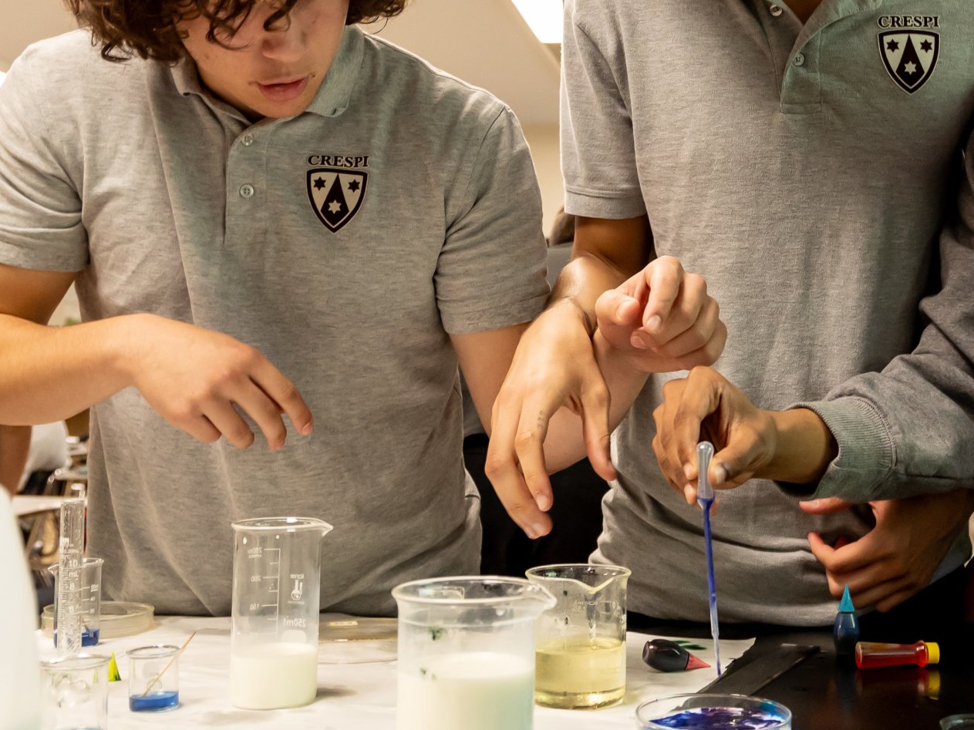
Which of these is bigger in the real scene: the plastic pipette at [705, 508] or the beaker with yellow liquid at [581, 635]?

plastic pipette

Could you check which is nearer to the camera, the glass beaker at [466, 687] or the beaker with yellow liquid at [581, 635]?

glass beaker

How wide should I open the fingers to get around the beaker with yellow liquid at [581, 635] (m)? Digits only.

0.06

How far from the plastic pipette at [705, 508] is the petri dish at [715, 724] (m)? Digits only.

0.18

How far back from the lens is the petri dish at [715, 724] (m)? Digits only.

1.17

